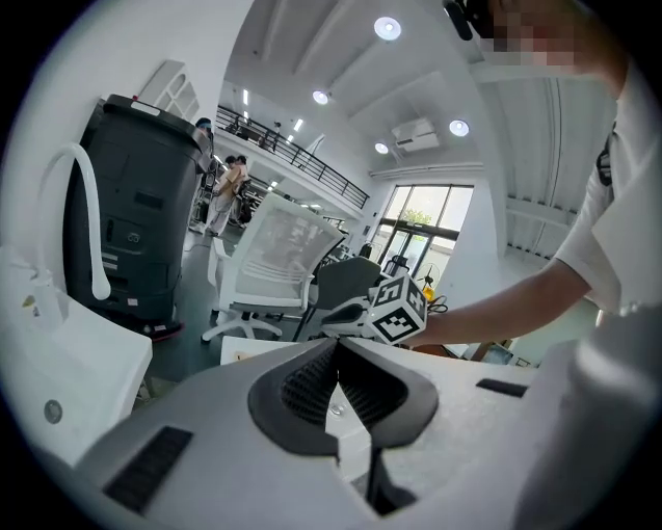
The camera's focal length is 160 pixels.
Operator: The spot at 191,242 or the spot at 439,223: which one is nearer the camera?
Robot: spot at 191,242
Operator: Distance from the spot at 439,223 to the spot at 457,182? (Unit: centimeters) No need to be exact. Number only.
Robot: 150
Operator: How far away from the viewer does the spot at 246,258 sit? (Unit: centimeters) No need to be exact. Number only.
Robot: 63
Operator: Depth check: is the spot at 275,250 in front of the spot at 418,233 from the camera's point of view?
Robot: yes
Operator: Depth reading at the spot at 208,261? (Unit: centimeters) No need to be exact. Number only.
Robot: 161
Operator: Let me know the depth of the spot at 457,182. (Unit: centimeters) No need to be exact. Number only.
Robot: 373
